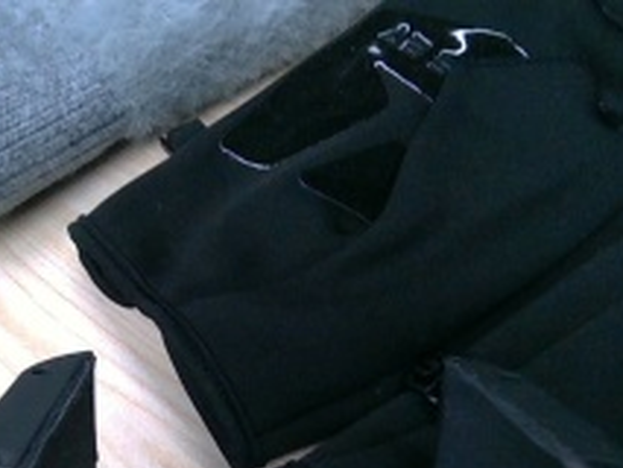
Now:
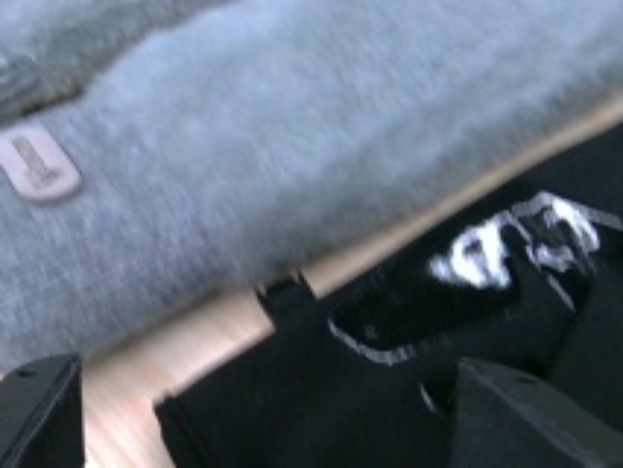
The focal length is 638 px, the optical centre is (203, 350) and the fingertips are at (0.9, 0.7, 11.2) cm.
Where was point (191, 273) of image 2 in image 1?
[92, 114]
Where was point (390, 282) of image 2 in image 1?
[271, 104]
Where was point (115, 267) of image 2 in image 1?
[23, 112]
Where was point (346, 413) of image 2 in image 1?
[234, 204]
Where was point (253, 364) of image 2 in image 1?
[153, 181]
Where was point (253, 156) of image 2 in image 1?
[139, 10]
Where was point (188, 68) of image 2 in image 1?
out of view
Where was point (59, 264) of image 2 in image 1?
out of view
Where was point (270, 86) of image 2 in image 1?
out of view
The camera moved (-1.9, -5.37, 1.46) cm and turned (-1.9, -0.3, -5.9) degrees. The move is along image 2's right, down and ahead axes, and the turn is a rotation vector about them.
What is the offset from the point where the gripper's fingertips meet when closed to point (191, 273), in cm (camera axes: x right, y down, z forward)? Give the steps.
In image 1: (92, 114)
Lens distortion: small
Without the rotation = (92, 114) rotated by (1.9, 0.3, 5.9) degrees = (120, 80)
Parallax in y = 80 - 273 = -193 px
Pixels from centre = 80 - 350 = -270 px
Depth = (focal length * move down - pixels from centre * move ahead) / parallax = (638 * (-5.37) - (-270) * 1.46) / (-193) = (-3426.06 - (-394.2)) / (-193) = -3031.86 / (-193) = 15.7 cm
Right of the camera = (x - centre x) * depth / focal length = (191 - 203) * 15.7 / 638 = -0.3 cm
Down from the camera = (y - centre y) * depth / focal length = (273 - 350) * 15.7 / 638 = -1.9 cm
Offset = (right, down, depth) - fingertips = (-0.3, -1.9, 15.7) - (0.9, 0.7, 11.2) = (-1.2, -2.6, 4.5) cm
Is that point where the fingertips would close? no
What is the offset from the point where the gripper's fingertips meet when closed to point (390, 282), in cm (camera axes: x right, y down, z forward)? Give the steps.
In image 1: (271, 104)
Lens distortion: small
Without the rotation = (271, 104) rotated by (1.9, 0.3, 5.9) degrees = (302, 88)
Parallax in y = 88 - 282 = -194 px
Pixels from centre = 88 - 350 = -262 px
Depth = (focal length * move down - pixels from centre * move ahead) / parallax = (638 * (-5.37) - (-262) * 1.46) / (-194) = (-3426.06 - (-382.52)) / (-194) = -3043.54 / (-194) = 15.7 cm
Right of the camera = (x - centre x) * depth / focal length = (390 - 203) * 15.7 / 638 = 4.6 cm
Down from the camera = (y - centre y) * depth / focal length = (282 - 350) * 15.7 / 638 = -1.7 cm
Offset = (right, down, depth) - fingertips = (4.6, -1.7, 15.7) - (0.9, 0.7, 11.2) = (3.7, -2.4, 4.5) cm
Is that point where the fingertips would close? no
